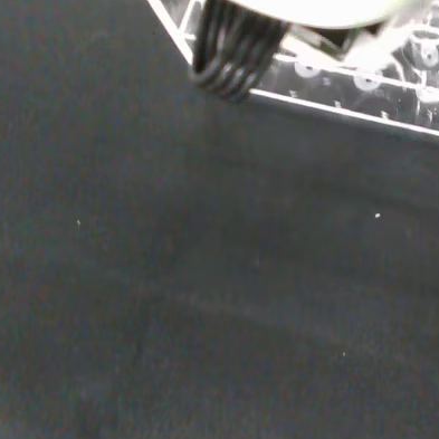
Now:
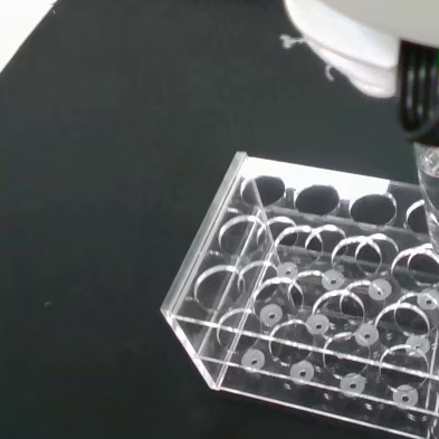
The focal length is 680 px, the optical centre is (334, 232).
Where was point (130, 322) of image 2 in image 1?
[107, 2]
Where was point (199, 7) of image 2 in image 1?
out of view
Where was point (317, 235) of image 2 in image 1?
out of view
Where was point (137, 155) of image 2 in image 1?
out of view
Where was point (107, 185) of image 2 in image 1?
out of view
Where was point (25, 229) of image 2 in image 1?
out of view
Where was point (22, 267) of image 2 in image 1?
out of view
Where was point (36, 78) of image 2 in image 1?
out of view
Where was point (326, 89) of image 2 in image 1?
out of view
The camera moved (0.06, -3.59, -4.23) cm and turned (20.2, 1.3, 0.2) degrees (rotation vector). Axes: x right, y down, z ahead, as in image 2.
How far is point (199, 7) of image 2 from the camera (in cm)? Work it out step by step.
In image 1: out of view, so can't triangulate
Depth: about 48.3 cm
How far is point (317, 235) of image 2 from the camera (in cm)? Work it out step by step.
In image 1: out of view, so can't triangulate
Depth: about 35.4 cm
